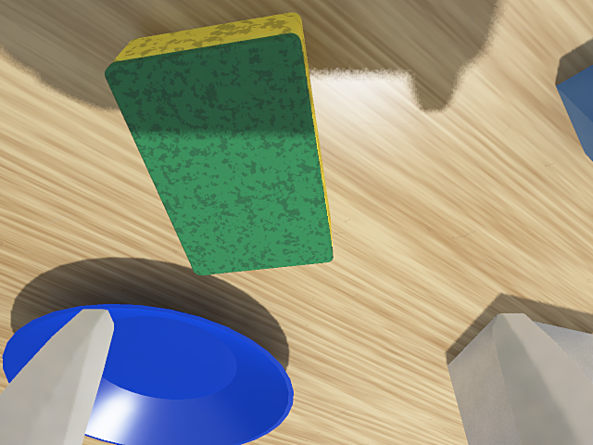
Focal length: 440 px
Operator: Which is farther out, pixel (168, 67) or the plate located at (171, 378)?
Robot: plate located at (171, 378)
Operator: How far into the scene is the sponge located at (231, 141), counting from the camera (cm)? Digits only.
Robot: 14.6
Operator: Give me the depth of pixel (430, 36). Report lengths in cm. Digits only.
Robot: 15.0
